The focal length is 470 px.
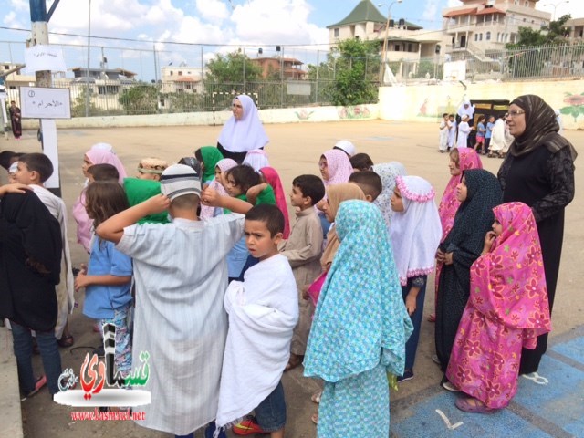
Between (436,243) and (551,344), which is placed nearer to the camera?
(436,243)

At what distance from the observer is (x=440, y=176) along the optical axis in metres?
11.1

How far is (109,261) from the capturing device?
2.63 m

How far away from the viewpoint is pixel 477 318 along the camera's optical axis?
9.40 ft

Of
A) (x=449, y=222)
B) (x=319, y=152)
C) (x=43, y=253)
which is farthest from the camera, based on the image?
(x=319, y=152)

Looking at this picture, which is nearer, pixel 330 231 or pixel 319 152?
pixel 330 231

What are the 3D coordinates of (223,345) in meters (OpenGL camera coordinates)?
(-0.33, -0.61, -2.26)

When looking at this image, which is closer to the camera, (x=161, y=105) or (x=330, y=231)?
(x=330, y=231)

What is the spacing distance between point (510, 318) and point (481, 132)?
49.6 ft

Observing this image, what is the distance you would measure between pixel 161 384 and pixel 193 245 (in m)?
0.67

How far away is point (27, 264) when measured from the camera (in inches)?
103

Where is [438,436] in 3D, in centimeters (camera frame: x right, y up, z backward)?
(82, -123, -262)

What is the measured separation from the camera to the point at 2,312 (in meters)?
2.66

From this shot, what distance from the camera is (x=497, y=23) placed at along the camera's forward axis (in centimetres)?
5984

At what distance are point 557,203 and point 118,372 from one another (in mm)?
2820

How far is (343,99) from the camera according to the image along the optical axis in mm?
32594

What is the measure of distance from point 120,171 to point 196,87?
24.8 meters

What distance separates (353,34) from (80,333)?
248ft

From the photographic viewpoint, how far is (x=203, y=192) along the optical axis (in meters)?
2.32

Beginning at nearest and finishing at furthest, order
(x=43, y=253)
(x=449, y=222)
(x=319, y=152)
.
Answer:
(x=43, y=253) → (x=449, y=222) → (x=319, y=152)

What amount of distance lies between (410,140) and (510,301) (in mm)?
18120

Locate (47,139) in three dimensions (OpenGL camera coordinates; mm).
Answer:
(-2242, 733, -4277)

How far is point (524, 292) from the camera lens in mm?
2703
